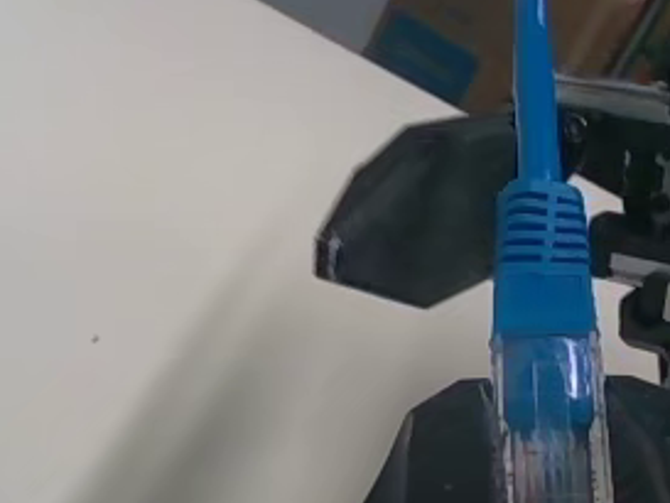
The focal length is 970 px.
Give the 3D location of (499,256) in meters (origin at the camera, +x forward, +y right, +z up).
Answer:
(0.107, 0.018, -0.001)

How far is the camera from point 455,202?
0.161 metres

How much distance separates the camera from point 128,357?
28.5 cm

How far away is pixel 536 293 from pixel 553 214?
0.040 feet

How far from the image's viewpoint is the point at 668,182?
17.5 centimetres

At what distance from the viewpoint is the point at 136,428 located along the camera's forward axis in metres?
0.262

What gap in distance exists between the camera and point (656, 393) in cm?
9.2

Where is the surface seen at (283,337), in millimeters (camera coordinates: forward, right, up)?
(325, -16, -29)

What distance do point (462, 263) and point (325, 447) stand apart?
0.443 ft

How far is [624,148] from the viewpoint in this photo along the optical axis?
0.607 ft

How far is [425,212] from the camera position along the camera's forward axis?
153 millimetres

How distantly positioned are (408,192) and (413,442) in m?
0.070

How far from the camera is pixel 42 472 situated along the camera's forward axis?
238 millimetres

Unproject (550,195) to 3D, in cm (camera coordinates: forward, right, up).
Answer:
(11.0, 2.5, 0.6)

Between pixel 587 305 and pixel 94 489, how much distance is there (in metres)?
0.171

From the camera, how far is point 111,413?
0.865ft
